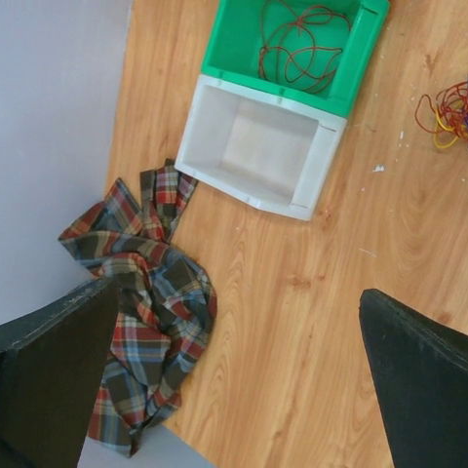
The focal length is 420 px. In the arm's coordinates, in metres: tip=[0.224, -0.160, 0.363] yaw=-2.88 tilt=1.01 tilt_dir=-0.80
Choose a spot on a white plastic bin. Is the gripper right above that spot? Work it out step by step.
White plastic bin: at (258, 145)
Spot straight below the gripper: (454, 249)
Offset right in the picture ≈ -0.238 m
Offset up in the picture ≈ 0.124 m
Picture right, in the arm's axes = (cos(yaw), sin(yaw)) = (cos(-2.88), sin(-2.88)) = (-0.966, -0.259)
Picture up, in the arm's axes = (-sin(yaw), cos(yaw)) = (0.259, -0.966)
Move = offset right × picture right + offset up × picture up = -0.238 × (-0.966, -0.259) + 0.124 × (0.259, -0.966) = (0.262, -0.058) m
Goal = tip + move = (0.224, -0.160) + (0.262, -0.058) = (0.486, -0.218) m
Length of the move = √(0.262² + (-0.058)²) = 0.268 m
Lined up (within 0.02 m)? 0.268 ≥ 0.02, so no
